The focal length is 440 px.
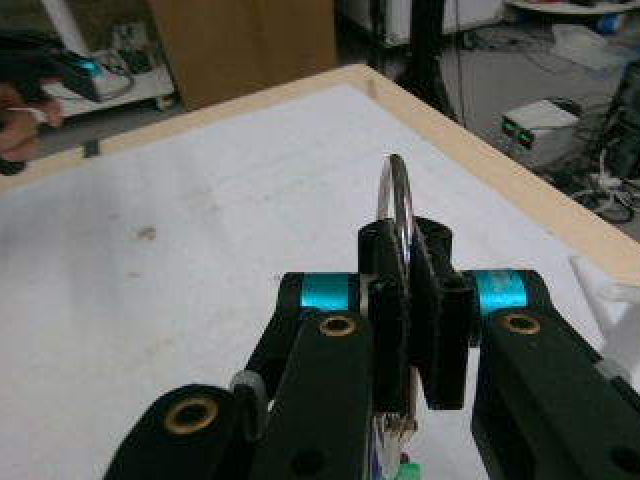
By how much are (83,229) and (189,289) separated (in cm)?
16.0

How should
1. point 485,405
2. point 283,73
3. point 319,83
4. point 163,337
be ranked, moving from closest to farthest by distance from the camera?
point 485,405
point 163,337
point 319,83
point 283,73

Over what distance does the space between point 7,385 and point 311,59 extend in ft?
6.323

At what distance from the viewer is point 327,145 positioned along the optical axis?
0.544 metres

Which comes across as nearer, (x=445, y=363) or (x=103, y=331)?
(x=445, y=363)

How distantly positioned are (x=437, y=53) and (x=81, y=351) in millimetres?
1374

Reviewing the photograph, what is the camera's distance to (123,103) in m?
1.923

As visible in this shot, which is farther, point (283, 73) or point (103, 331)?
point (283, 73)

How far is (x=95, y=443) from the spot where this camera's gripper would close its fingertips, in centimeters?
29.1

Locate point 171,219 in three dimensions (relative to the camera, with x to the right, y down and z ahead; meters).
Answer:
(-0.155, -0.022, 0.471)

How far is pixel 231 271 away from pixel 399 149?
0.834 feet

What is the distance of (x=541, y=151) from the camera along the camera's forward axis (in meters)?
1.498

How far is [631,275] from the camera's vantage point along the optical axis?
373 mm

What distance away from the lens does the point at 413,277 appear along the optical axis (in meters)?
0.093

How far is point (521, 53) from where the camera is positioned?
87.37 inches

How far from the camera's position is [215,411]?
0.057 meters

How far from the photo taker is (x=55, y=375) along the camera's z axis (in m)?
0.351

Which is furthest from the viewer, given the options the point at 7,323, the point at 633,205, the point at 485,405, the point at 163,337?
the point at 633,205

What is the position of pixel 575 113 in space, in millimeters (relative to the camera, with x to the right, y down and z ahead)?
(1059, -528, 1713)

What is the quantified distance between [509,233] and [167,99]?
75.98 inches

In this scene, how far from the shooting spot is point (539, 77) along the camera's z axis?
2.013 metres

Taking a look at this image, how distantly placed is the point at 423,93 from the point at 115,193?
121.4cm

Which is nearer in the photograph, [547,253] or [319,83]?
[547,253]

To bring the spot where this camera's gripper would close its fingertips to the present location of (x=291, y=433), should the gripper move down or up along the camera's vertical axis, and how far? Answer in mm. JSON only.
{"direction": "down", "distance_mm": 16}

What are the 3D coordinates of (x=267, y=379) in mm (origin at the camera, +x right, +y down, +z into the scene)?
(-9, 24, 77)

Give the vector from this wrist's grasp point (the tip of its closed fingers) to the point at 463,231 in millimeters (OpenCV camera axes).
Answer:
(122, -15, 303)

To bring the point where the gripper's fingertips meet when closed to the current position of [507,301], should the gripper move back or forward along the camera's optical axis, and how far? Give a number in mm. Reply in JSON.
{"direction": "back", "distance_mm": 30}
